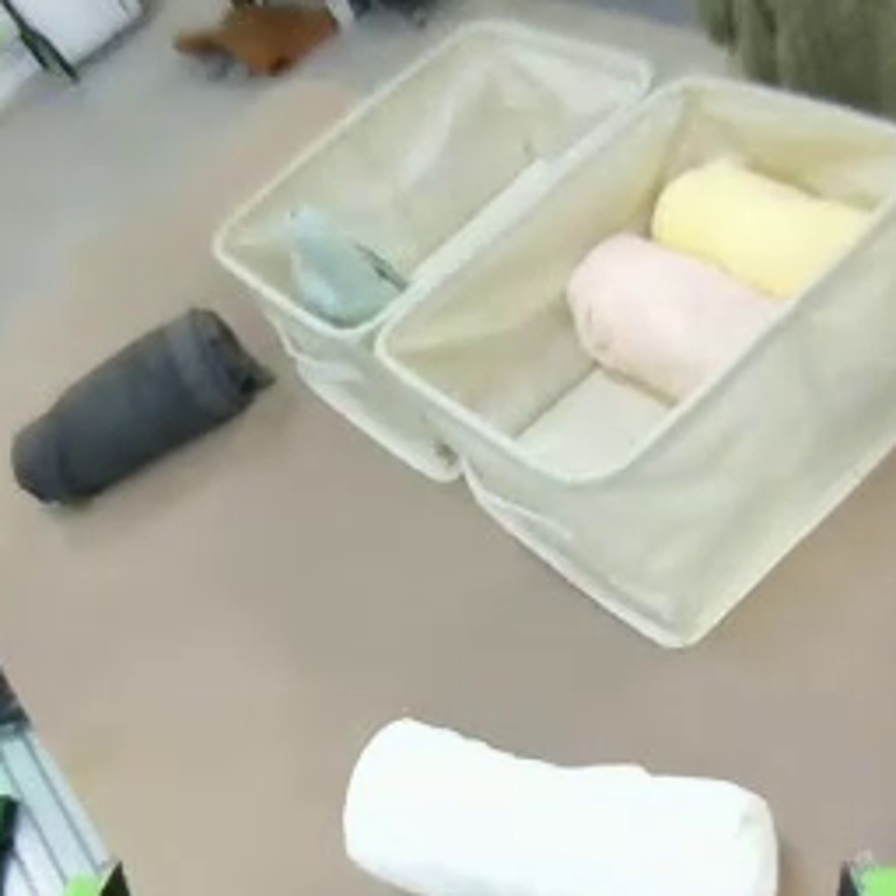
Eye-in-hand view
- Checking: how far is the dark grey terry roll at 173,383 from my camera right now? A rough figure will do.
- 95 centimeters.
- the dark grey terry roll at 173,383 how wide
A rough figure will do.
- 9 centimeters.
